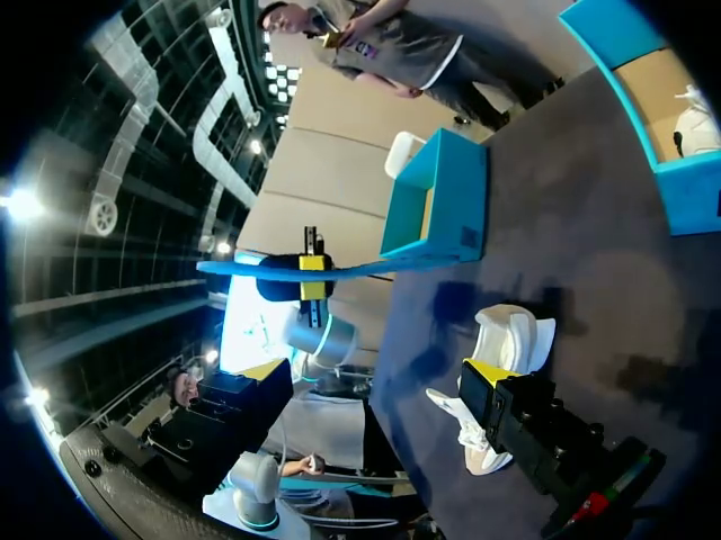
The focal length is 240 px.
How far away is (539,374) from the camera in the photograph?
0.28 m

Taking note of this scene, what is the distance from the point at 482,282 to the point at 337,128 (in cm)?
247.6

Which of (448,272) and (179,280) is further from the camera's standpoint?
(179,280)

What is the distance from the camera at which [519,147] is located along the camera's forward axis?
385mm

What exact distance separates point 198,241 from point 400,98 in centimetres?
512.7

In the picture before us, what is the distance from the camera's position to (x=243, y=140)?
4.45m

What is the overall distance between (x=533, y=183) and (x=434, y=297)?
0.41m

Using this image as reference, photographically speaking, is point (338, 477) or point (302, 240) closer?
point (338, 477)

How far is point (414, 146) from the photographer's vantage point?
1.92m

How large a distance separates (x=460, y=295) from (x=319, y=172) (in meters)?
2.17

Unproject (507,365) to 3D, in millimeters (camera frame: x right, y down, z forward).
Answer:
(200, 135, 306)

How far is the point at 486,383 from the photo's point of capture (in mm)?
85

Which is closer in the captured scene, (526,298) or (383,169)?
(526,298)

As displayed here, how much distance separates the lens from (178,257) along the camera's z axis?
3.78m

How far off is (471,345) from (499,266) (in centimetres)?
17.6

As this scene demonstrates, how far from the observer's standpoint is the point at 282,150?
2106 millimetres

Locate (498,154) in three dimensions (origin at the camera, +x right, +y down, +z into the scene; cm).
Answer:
(29.2, -29.2, 45.9)

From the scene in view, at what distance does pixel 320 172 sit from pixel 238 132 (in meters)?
4.06

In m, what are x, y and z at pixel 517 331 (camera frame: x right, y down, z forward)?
(0.179, 0.070, 0.258)

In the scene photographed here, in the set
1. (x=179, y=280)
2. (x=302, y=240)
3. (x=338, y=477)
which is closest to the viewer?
(x=338, y=477)

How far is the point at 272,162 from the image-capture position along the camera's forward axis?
2087 mm

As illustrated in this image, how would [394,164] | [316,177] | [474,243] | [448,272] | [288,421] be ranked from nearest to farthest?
[474,243], [448,272], [288,421], [394,164], [316,177]

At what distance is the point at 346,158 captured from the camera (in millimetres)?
2299
